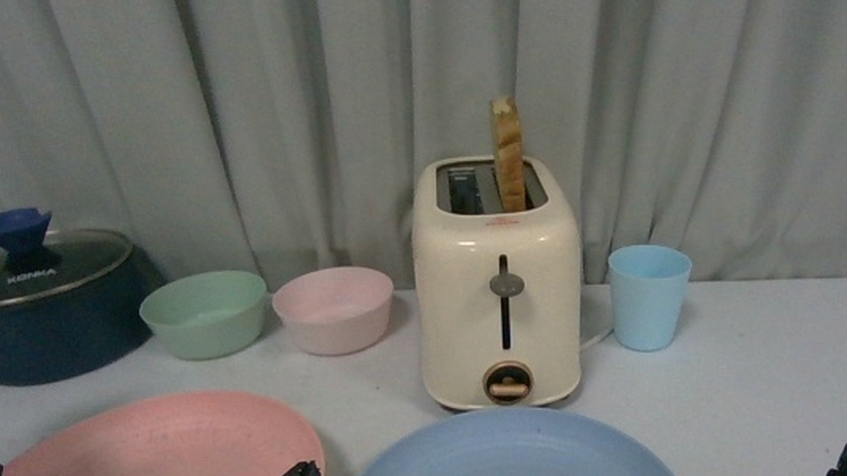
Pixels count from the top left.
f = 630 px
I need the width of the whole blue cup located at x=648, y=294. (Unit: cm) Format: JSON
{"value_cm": 7}
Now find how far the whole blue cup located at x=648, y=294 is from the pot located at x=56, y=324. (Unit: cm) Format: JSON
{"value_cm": 53}
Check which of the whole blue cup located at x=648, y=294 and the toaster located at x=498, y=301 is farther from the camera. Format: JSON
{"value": "whole blue cup"}
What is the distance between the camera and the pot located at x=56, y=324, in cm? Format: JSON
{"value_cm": 56}
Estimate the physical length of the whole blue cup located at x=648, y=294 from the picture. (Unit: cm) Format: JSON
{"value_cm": 10}
